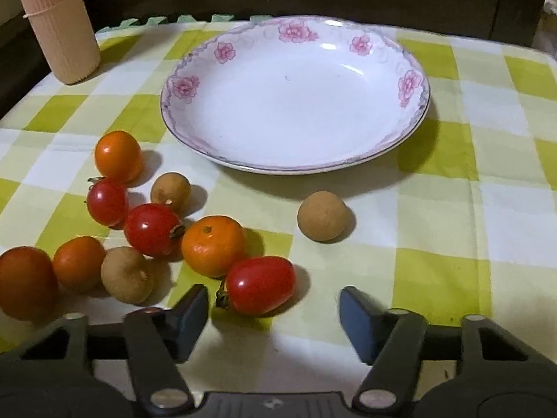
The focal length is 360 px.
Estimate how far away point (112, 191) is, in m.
0.193
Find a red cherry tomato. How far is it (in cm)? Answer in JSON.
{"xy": [106, 196], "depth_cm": 19.2}
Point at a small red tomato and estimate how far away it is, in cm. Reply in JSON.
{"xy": [258, 285], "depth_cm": 15.4}
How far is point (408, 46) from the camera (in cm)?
28.8
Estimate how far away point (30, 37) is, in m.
0.328
